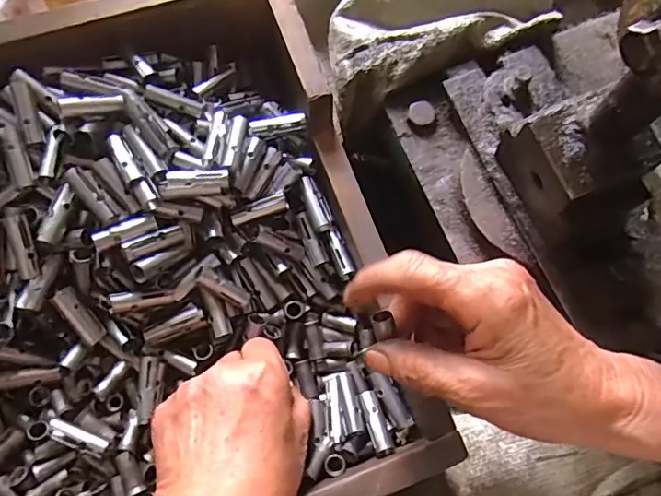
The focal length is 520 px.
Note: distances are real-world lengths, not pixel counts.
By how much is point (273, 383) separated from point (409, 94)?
22.5 cm

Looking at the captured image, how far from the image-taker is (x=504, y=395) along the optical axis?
23.1 centimetres

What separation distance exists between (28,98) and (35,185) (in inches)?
2.09

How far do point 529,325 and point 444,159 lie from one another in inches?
6.70

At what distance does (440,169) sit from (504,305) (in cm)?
16.3

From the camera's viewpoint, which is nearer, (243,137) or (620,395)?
(620,395)

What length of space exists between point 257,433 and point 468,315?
0.389 feet

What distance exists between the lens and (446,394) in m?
0.244

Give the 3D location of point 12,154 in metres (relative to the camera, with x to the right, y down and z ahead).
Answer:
(-0.184, -0.054, 0.302)

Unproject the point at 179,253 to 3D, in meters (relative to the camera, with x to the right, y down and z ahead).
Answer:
(-0.095, 0.004, 0.326)

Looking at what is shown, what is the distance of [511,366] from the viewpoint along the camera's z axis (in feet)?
0.748

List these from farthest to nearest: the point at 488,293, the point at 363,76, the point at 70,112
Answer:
the point at 363,76
the point at 70,112
the point at 488,293

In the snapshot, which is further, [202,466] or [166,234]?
[166,234]

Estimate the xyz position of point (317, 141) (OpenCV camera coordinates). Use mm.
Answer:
(-9, -70, 343)

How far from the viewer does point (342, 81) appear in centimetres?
38.8

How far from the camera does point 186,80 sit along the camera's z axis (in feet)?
1.182

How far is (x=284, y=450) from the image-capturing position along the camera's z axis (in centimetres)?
26.3

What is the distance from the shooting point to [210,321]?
0.327m

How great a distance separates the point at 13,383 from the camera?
30.8 centimetres

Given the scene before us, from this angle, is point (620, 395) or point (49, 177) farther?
point (49, 177)

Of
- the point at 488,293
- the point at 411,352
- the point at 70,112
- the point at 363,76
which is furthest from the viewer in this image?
the point at 363,76

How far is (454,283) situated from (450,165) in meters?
0.154

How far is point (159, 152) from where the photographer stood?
316 millimetres
